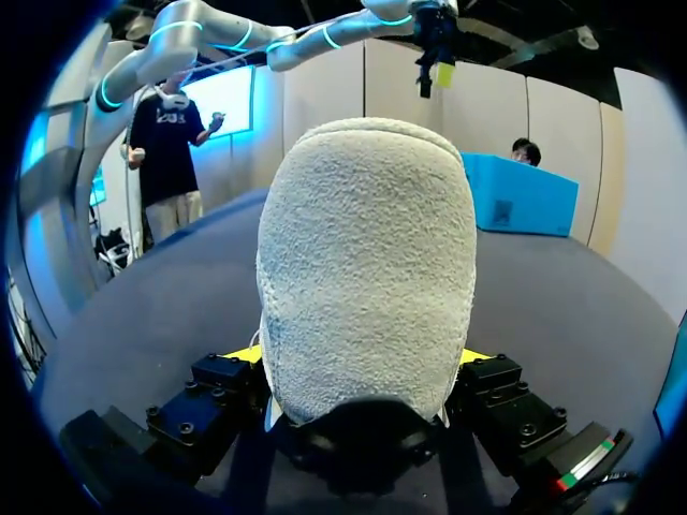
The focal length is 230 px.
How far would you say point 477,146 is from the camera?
1527mm

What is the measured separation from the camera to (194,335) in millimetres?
140

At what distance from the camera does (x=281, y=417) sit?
6.3 centimetres

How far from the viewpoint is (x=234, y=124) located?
144.0 centimetres

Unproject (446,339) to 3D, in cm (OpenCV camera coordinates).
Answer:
(2.6, 2.2, 6.0)

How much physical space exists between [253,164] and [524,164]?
195.5 centimetres

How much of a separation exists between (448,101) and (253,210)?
186.0cm

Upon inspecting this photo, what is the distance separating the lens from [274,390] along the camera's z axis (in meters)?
0.063

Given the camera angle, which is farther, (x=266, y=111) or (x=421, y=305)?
(x=266, y=111)

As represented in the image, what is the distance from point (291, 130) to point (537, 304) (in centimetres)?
197.3

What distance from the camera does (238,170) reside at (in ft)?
5.408

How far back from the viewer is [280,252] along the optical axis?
2.38 inches

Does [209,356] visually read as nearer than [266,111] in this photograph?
Yes

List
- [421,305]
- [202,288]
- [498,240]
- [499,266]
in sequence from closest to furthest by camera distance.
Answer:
[421,305] < [202,288] < [499,266] < [498,240]

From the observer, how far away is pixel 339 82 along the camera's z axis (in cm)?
128.7

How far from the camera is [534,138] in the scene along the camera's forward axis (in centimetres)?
128.2

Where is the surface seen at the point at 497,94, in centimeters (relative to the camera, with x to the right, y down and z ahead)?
(119.2, -144.6, 124.0)

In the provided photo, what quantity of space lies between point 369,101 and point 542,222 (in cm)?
146.2

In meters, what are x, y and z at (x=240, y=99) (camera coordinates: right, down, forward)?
(-0.987, -1.393, 1.338)

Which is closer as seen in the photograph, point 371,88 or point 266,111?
point 371,88

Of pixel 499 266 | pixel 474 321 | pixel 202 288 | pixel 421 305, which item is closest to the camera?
pixel 421 305

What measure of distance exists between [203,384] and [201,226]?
0.468m

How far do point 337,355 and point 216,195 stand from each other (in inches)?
82.31
